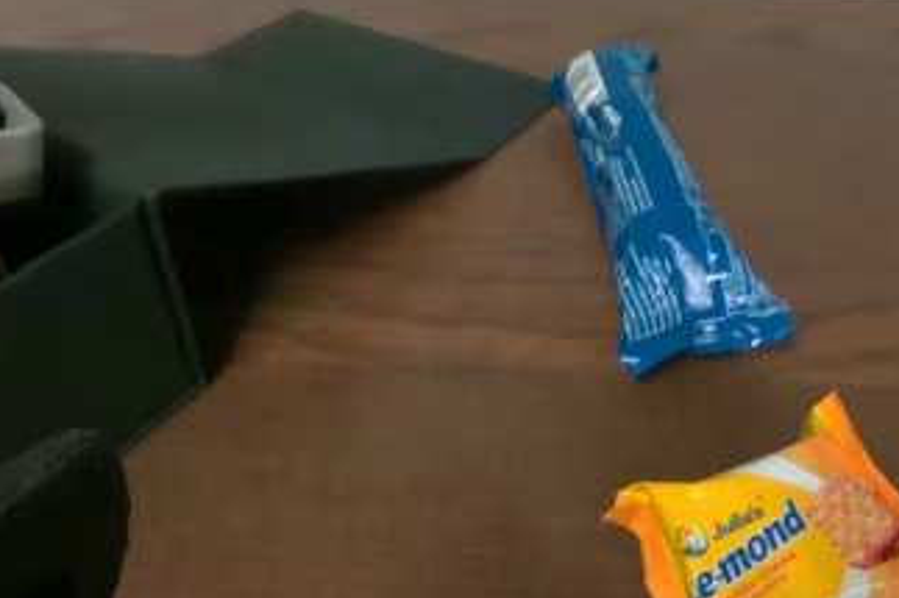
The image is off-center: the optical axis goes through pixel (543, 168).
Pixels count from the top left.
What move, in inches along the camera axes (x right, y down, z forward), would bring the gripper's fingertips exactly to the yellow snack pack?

[2.6, 2.6, 5.4]

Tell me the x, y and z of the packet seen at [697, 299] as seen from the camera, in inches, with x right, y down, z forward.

[2.0, 1.7, 11.8]

